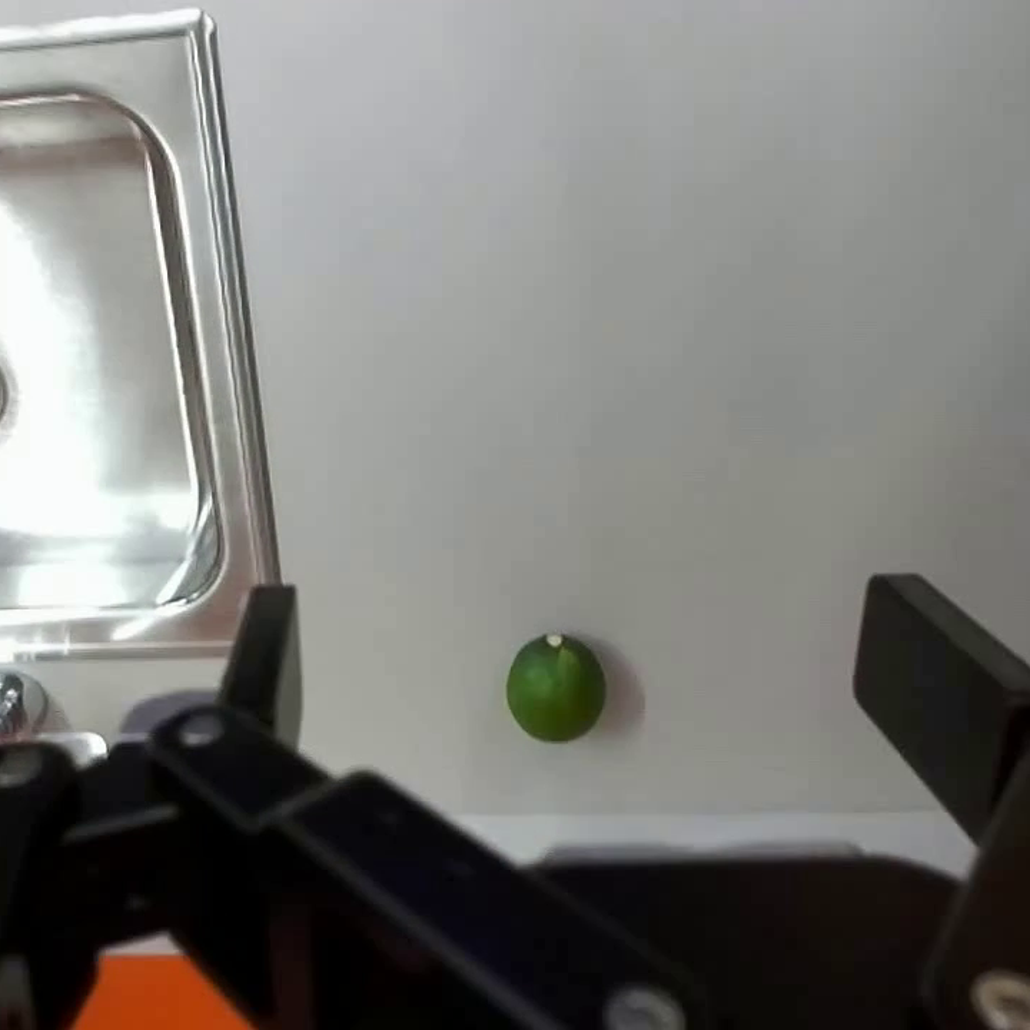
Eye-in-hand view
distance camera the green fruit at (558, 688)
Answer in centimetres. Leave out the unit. 61.1
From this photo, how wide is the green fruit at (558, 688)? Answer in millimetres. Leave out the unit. 61
